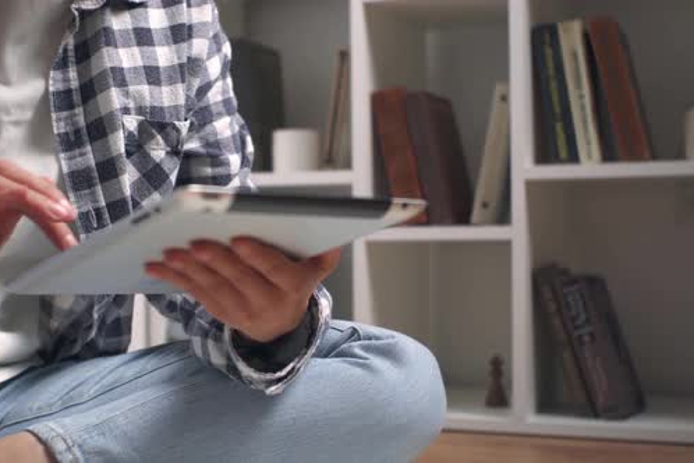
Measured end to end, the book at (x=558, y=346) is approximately 0.2 metres.
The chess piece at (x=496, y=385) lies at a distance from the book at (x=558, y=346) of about 0.1 metres.
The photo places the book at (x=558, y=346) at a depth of 2.1 metres.
